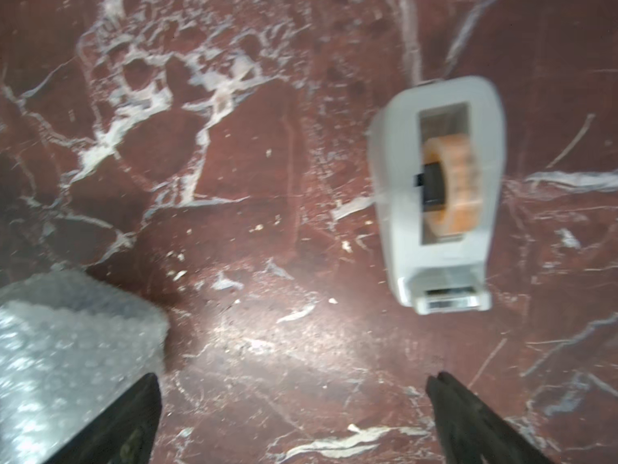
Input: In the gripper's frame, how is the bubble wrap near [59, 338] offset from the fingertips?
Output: 132 millimetres left, 30 millimetres down, 47 millimetres forward
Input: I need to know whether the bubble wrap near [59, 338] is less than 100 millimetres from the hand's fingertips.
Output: no
